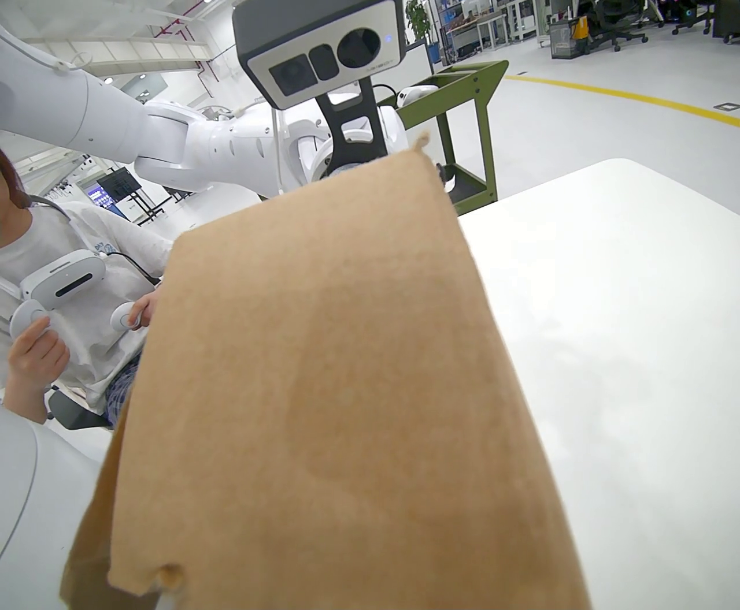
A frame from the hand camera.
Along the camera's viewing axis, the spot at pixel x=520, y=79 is 2.852 m out.
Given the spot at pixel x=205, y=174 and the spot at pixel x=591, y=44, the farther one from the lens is the spot at pixel x=591, y=44.
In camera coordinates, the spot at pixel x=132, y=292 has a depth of 0.630 m.
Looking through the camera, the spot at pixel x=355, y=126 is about 0.181 m away.
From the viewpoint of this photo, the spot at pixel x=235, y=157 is 0.311 m away.
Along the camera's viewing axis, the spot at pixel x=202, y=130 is 0.337 m out.
